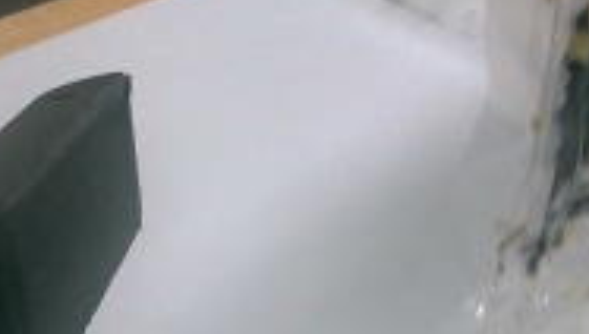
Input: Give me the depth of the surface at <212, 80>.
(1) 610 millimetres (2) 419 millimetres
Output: (2)
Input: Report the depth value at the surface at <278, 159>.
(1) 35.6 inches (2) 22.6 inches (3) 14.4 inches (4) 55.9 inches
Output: (3)
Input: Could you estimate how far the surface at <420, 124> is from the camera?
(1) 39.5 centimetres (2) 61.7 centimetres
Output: (1)
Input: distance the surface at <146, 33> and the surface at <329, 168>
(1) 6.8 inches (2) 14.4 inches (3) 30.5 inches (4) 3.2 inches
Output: (1)
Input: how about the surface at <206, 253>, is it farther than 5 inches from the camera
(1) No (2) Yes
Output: (2)
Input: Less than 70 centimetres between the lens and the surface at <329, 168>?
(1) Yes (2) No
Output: (1)
